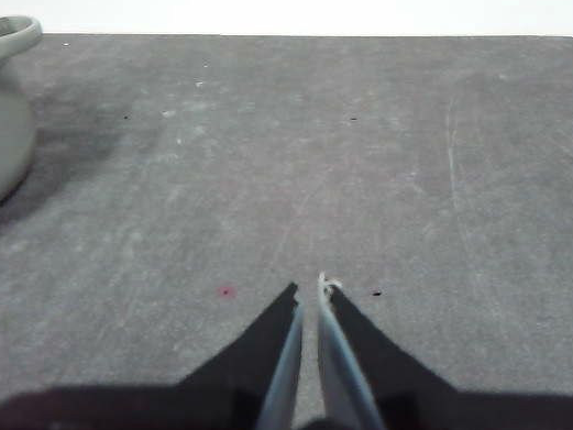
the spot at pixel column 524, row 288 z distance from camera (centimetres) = 29.2
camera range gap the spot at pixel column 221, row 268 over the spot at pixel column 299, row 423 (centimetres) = 8.6
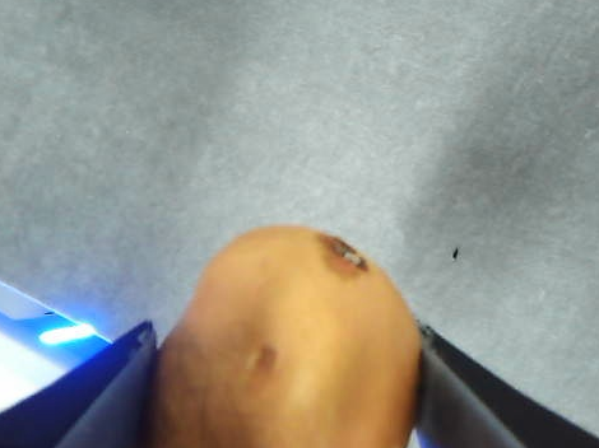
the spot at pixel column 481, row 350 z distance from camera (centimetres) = 30.7
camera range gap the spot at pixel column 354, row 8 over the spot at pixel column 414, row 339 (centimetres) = 18.8
